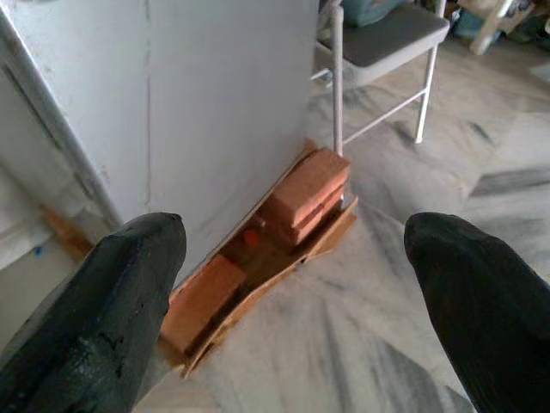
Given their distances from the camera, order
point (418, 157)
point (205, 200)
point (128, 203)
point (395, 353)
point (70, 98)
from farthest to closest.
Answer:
1. point (418, 157)
2. point (395, 353)
3. point (205, 200)
4. point (128, 203)
5. point (70, 98)

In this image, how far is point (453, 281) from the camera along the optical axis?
7.7 centimetres

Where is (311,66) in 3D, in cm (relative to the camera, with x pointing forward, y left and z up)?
(62.5, -6.5, 24.8)

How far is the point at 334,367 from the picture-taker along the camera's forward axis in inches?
28.55

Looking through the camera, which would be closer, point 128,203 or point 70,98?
point 70,98

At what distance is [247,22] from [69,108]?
0.232 metres

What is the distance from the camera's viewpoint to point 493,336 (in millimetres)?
65

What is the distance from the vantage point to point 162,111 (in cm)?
36.4

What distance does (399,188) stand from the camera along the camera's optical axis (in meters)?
1.002

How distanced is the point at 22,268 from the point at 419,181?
107.5 centimetres

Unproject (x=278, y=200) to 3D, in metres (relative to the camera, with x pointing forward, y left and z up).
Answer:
(0.742, -0.005, 0.006)

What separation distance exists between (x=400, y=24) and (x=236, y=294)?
74.9cm

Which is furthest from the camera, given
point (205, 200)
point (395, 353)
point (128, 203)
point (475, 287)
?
point (395, 353)

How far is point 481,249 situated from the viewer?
0.237 ft

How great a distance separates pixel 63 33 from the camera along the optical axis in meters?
0.251

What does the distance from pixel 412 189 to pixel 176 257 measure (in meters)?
1.000

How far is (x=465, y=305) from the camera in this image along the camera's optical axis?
0.239ft

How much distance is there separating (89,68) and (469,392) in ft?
1.049

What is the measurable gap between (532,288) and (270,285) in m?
0.742

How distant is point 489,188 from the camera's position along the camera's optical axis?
1013 mm

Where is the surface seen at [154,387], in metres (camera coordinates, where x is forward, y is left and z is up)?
(0.682, 0.241, -0.365)

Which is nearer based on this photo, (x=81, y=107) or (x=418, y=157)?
(x=81, y=107)

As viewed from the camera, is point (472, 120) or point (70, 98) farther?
point (472, 120)
